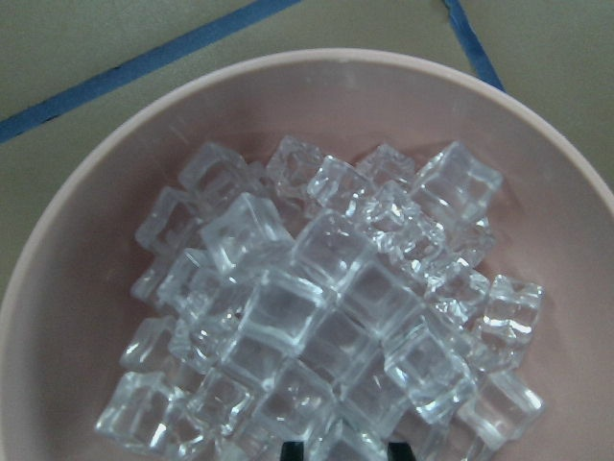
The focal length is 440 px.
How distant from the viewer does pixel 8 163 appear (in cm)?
21.8

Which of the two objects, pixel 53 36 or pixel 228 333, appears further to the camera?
pixel 53 36

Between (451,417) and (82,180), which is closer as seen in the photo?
(82,180)

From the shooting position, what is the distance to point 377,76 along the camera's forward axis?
140 mm

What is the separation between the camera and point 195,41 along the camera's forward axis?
22.6 centimetres

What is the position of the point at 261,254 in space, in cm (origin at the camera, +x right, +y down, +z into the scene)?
(-1.7, 1.0, 16.3)

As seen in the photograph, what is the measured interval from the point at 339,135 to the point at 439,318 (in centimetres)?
8.1

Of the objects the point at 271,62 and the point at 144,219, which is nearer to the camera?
the point at 271,62

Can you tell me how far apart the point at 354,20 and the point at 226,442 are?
0.685 ft

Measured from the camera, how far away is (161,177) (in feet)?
0.519

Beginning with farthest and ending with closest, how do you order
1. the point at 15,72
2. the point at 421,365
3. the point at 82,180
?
the point at 15,72 → the point at 421,365 → the point at 82,180

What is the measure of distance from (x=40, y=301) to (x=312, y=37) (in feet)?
0.576

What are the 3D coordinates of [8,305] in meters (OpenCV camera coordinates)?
(-0.084, 0.021, 0.124)

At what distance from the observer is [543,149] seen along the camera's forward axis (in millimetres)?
141

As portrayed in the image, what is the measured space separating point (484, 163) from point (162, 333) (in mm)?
140

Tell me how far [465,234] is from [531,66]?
0.121 meters

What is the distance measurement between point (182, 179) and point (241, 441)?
0.341 ft

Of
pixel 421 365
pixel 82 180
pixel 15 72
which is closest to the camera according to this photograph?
pixel 82 180

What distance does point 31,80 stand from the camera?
22.0cm

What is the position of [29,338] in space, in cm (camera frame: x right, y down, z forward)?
(-8.3, 3.3, 13.1)

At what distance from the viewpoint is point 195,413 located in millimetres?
173

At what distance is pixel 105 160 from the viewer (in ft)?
0.422

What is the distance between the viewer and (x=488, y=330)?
0.588 ft
